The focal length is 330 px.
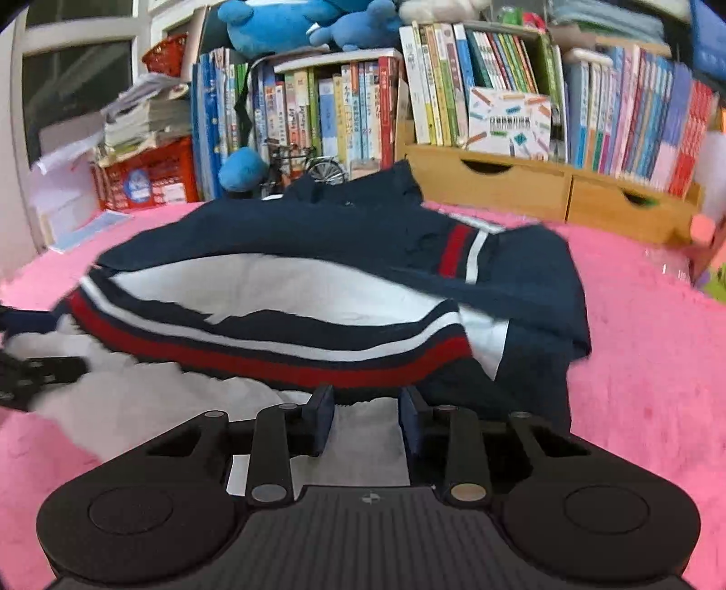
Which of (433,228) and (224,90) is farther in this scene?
(224,90)

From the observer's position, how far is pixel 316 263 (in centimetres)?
25.1

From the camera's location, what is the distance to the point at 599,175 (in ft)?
1.20

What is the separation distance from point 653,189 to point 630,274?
0.20 m

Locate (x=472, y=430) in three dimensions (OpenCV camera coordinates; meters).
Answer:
(0.025, 0.029, 0.080)

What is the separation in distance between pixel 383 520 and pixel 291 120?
56.1 cm

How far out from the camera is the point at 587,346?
0.595ft

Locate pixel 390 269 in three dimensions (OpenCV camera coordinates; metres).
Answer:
(0.014, -0.031, 0.247)

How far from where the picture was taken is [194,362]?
0.612ft

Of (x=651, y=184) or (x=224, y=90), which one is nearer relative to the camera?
(x=651, y=184)

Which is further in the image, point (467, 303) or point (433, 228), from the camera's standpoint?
point (433, 228)

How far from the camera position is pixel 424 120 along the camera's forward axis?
45.8 cm

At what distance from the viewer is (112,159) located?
1.462ft

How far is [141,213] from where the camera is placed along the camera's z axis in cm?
54.0

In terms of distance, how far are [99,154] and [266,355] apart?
69.0 cm

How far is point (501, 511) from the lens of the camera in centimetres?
5.0

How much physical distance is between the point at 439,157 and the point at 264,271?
0.30 m

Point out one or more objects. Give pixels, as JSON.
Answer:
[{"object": "books", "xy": [635, 108]}]
